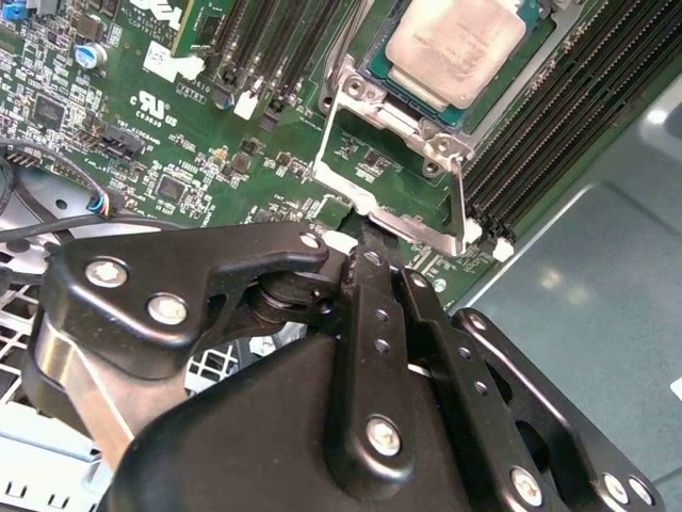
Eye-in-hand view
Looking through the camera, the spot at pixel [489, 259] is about 22.6 centimetres away.
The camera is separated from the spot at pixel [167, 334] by 6.4 centimetres.
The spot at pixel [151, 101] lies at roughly 18.0 centimetres from the camera.
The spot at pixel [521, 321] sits 19.6 centimetres from the camera.
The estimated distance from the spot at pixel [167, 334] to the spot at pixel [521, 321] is 17.3 centimetres.
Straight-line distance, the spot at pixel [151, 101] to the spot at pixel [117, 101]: 1.5 centimetres.
